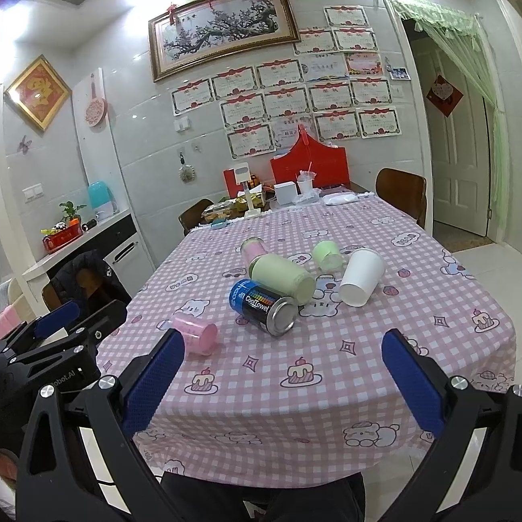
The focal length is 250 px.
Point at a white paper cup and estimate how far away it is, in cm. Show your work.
Position in the image: (366, 267)
Endpoints: (345, 271), (377, 284)
Apparent span = √((377 - 345)² + (284 - 271)²) = 35 px
Actual span ≈ 5.9 cm
Depth = focal length · actual span / apparent span = 250 · 5.9 / 35 = 42.1 cm
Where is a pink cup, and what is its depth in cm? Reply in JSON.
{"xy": [199, 334], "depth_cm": 34.7}
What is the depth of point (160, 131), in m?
1.320
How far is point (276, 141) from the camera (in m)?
1.381
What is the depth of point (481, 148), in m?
1.488
